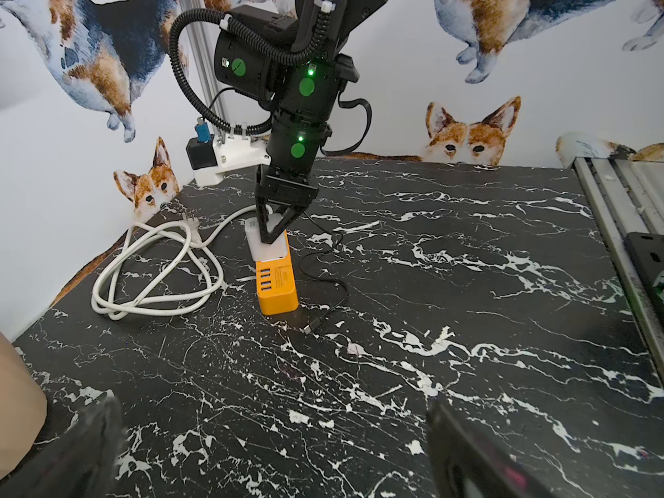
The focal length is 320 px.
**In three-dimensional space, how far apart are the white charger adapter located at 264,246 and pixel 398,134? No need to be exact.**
~42 cm

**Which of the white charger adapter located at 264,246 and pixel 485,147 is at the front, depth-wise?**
the white charger adapter located at 264,246

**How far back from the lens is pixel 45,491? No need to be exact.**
~5 cm

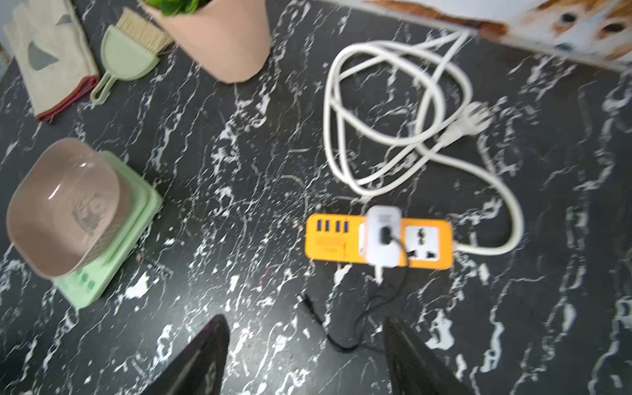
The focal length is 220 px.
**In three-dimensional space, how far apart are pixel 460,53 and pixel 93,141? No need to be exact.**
~58 cm

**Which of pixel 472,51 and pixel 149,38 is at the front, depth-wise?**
pixel 472,51

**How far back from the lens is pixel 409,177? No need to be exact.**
~29 cm

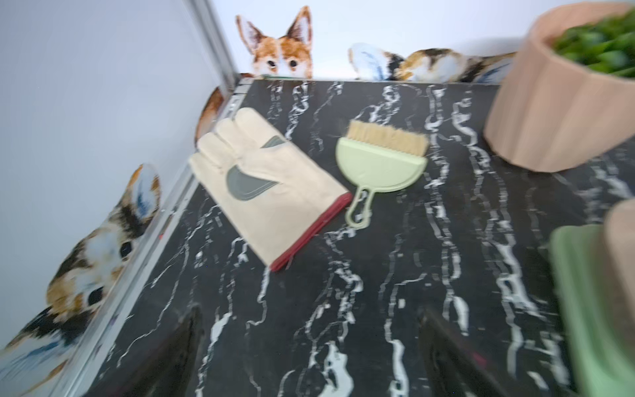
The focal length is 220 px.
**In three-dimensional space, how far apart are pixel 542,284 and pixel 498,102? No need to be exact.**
~19 cm

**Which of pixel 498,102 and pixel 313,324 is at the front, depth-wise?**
pixel 313,324

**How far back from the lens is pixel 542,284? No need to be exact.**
~21 cm

